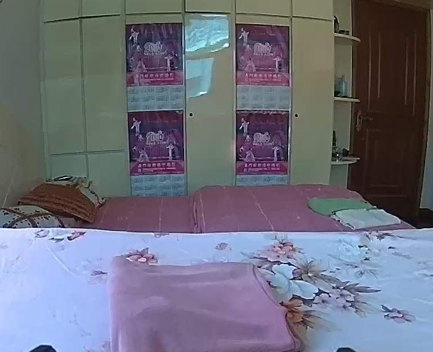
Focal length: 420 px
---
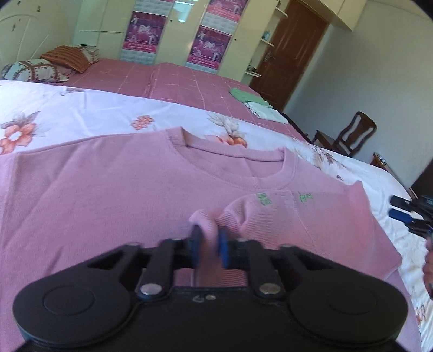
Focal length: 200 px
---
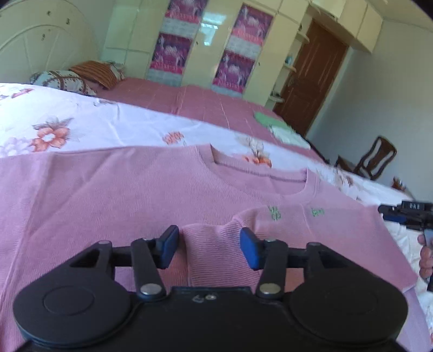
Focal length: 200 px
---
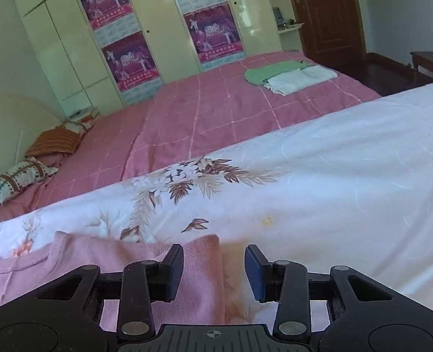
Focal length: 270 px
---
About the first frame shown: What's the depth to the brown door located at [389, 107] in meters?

3.4

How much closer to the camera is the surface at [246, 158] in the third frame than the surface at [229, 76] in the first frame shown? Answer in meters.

2.5

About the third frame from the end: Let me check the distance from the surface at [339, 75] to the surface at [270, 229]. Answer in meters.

3.0

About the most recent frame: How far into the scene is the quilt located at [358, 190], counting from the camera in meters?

0.2

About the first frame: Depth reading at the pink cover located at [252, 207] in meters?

2.0

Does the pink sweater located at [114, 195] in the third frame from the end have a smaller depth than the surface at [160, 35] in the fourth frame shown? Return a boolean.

True

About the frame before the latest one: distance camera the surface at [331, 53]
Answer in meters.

2.2

